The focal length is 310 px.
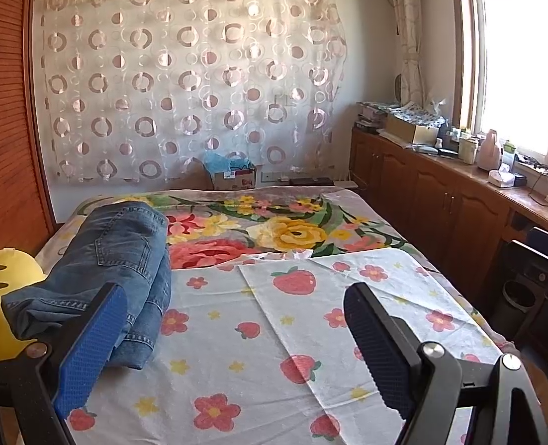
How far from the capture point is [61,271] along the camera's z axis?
34.3 centimetres

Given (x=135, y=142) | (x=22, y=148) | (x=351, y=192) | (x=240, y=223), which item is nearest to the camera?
(x=22, y=148)

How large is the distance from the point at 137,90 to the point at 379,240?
5.726 feet

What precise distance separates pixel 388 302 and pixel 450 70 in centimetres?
193.4

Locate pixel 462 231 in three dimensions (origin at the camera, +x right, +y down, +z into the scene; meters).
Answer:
(0.991, 0.058, 1.388)

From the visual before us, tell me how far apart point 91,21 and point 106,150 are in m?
0.960

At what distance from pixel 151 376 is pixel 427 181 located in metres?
1.730

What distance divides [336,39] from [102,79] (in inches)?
67.63

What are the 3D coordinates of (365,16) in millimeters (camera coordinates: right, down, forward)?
(775, -1588, 1948)

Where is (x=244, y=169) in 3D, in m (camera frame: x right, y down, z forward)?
(-0.200, -0.365, 2.078)

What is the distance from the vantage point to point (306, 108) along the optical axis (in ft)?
7.035

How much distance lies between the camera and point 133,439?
0.244 metres

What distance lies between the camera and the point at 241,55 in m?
1.881

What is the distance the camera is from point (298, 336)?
1.367 ft

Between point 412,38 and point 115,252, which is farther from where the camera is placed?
point 412,38

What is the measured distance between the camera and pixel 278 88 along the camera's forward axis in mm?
2044

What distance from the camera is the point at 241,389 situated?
32.9 centimetres

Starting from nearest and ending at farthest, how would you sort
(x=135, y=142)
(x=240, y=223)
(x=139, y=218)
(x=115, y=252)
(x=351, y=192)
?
(x=115, y=252)
(x=139, y=218)
(x=240, y=223)
(x=351, y=192)
(x=135, y=142)

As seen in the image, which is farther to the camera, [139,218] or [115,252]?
[139,218]

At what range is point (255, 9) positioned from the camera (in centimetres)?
175.8

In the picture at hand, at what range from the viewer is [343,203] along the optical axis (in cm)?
155.1

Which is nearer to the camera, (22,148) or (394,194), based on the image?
(22,148)

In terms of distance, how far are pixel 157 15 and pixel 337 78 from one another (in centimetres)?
137.7
